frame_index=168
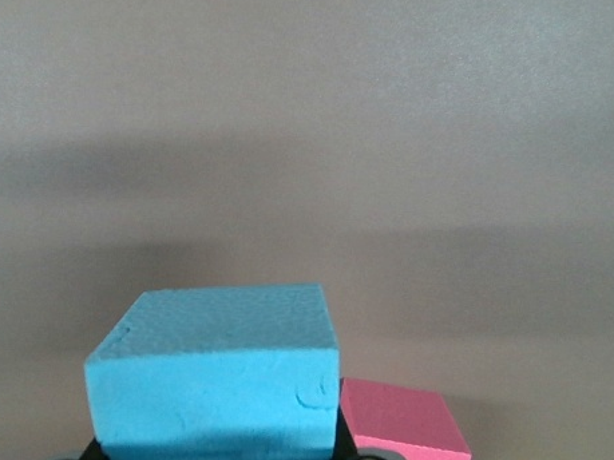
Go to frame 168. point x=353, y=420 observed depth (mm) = 278
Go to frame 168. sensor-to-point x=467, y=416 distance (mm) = 326
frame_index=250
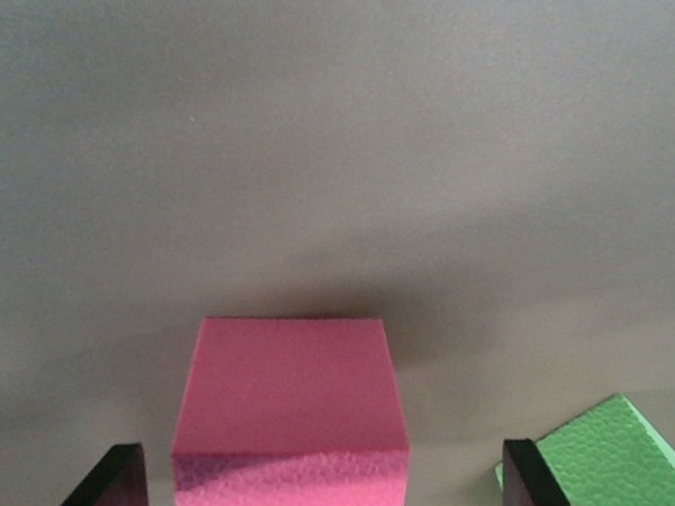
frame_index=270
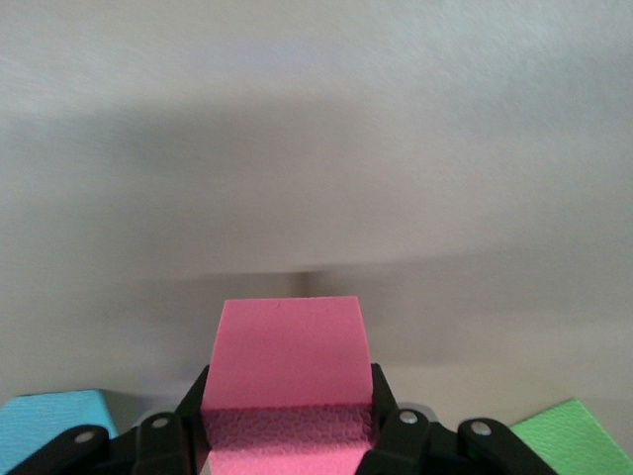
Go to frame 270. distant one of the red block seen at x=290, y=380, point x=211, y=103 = point x=211, y=103
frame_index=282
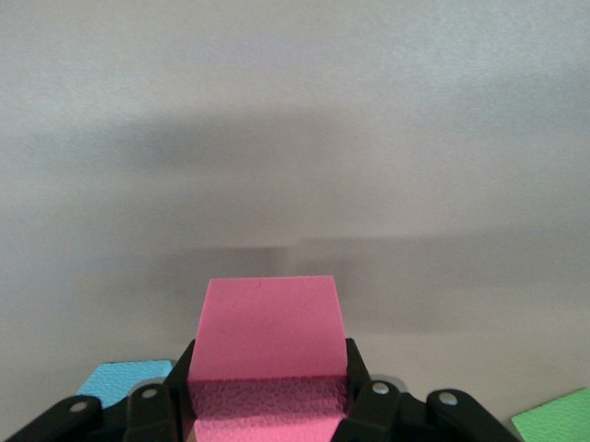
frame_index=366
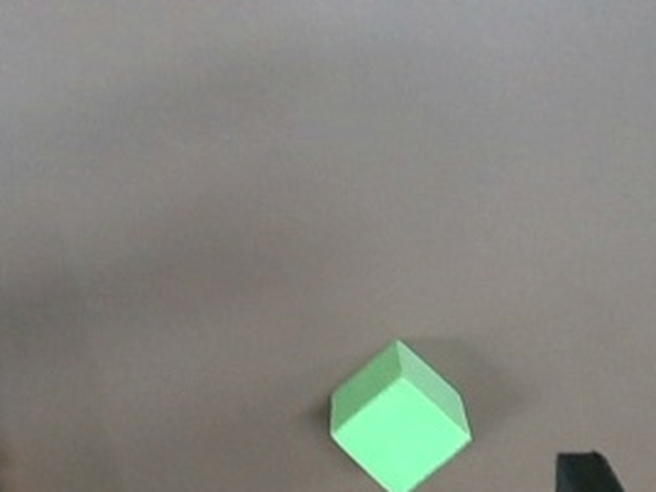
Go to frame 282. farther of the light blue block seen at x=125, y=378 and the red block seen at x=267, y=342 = light blue block
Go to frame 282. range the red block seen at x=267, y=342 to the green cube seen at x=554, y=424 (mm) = 243
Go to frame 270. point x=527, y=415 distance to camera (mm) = 249
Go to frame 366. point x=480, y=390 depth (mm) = 642
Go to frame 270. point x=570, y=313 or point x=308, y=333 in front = point x=308, y=333
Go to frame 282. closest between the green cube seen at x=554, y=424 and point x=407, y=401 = point x=407, y=401
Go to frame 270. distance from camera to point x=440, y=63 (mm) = 173
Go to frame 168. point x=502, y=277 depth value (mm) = 305
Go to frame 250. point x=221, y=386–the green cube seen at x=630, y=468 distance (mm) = 140
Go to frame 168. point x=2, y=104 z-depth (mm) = 277
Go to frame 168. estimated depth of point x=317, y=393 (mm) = 113
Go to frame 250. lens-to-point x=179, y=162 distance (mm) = 173
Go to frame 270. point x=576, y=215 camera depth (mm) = 199
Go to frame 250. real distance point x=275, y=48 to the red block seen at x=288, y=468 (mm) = 108
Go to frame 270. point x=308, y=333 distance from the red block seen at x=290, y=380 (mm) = 23
